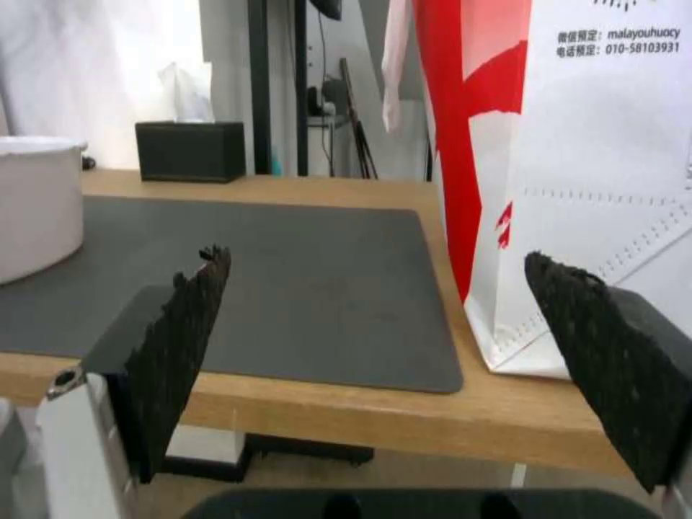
Operator: Please report the distance between the lens and the bag at 598,145. Give it in millimeters. It may not be in the frame, in which case answer 'none'.
Robot: 199
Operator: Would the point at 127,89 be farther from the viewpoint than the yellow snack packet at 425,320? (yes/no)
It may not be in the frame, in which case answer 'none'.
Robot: none
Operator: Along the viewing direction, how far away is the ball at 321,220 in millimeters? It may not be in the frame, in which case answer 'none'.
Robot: none
Operator: Not the pixel distance, the real one: how far is the point at 348,34 from the point at 350,144 in millimeters?
Robot: 667
